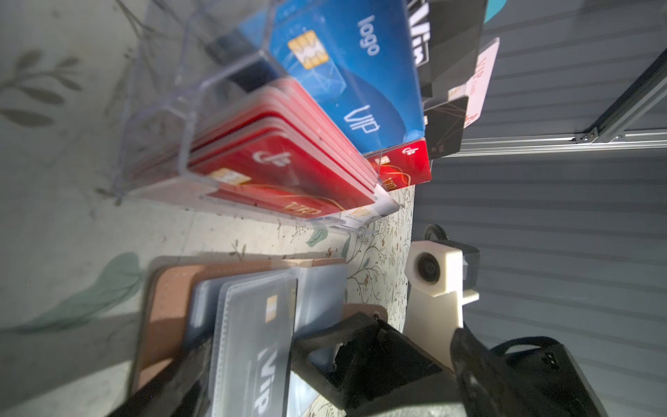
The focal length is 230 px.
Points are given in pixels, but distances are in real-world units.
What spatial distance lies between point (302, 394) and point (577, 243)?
2.485ft

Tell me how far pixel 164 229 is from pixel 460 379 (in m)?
0.12

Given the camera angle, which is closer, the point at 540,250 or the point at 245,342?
the point at 245,342

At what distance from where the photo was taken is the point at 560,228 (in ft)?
1.98

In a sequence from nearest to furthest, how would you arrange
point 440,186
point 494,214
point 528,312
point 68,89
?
point 68,89, point 528,312, point 494,214, point 440,186

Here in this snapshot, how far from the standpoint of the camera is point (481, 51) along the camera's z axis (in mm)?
133

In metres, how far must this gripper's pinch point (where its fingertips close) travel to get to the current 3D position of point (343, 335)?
0.08

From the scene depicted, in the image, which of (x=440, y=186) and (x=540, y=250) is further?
(x=440, y=186)

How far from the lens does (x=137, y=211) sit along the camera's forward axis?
0.247ft

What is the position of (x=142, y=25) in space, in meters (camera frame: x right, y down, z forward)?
(-0.061, -0.054, 0.074)

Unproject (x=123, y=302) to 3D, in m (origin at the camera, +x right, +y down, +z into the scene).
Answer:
(-0.066, 0.027, 0.073)

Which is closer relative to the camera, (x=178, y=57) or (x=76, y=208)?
(x=76, y=208)

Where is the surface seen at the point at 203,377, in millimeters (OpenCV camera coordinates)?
(-48, 58, 85)

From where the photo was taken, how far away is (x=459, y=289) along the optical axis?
162mm

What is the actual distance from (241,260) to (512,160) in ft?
2.69

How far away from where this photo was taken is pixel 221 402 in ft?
0.31

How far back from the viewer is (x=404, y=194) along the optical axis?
55.9 cm

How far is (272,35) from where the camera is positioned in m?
0.06

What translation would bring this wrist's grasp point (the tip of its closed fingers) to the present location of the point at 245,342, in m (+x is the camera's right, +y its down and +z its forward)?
(-0.038, 0.004, 0.010)

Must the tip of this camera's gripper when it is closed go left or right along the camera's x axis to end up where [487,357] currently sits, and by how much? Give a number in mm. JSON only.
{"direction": "right", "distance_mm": 50}

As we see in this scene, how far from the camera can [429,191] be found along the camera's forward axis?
0.76m

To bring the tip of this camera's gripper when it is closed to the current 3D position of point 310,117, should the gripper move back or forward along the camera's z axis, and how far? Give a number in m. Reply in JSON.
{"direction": "back", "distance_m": 0.031}

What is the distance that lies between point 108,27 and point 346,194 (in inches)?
3.57

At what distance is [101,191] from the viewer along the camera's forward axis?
0.07 metres

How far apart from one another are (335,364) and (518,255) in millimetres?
663

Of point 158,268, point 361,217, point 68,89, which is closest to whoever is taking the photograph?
point 68,89

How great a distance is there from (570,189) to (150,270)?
871mm
